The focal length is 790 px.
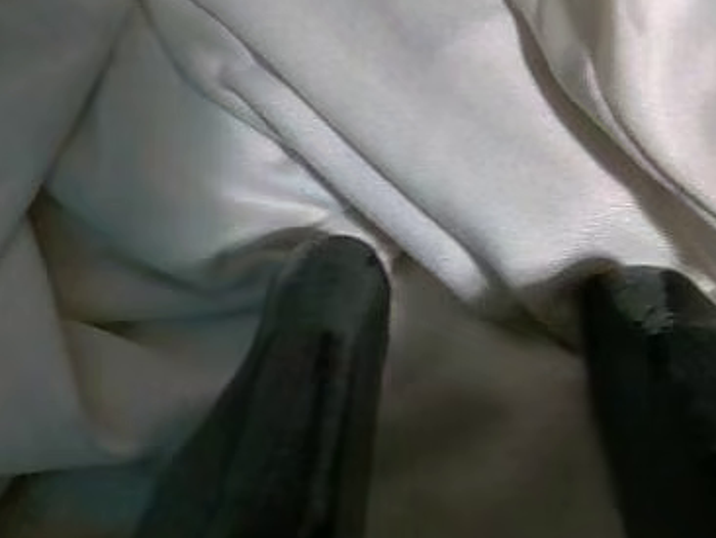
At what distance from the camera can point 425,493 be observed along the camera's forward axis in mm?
97

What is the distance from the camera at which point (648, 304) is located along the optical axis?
0.085 metres

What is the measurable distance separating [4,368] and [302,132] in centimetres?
4.7

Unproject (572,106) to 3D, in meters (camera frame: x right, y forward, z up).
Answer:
(0.028, 0.102, 0.021)

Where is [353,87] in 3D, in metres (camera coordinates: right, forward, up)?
(-0.001, 0.103, 0.024)

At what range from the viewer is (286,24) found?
0.104m

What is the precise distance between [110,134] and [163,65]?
0.012 metres

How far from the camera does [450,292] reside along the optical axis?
105 millimetres

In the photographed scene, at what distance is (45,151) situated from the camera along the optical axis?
4.21 inches

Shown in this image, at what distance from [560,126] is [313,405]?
0.178 ft

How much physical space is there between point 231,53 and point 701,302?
0.223ft

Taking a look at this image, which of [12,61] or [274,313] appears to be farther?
[12,61]

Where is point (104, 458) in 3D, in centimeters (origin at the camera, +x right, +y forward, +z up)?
(-3.1, 10.1, -2.3)

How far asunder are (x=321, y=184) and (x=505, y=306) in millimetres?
29

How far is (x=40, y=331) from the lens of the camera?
104 mm

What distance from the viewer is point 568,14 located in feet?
0.317

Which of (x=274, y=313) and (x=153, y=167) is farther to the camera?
(x=153, y=167)

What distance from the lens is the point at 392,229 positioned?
10.3 cm

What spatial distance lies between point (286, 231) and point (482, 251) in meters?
0.026

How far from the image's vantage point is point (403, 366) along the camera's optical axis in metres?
0.103

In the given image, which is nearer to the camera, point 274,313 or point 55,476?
point 274,313
